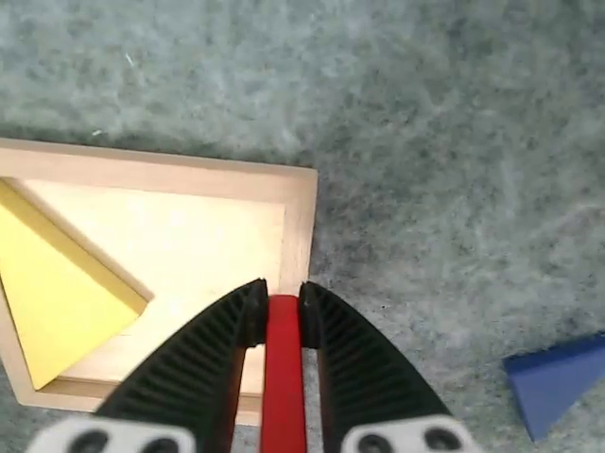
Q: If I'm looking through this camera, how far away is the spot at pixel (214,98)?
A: I'd estimate 0.134 m.
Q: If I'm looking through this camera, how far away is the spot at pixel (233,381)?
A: I'd estimate 0.093 m.
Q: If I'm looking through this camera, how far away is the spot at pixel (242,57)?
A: I'd estimate 0.128 m.
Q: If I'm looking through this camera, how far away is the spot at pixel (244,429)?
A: I'd estimate 0.210 m.
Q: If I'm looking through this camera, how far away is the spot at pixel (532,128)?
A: I'd estimate 0.137 m.
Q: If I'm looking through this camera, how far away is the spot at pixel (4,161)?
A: I'd estimate 0.136 m.
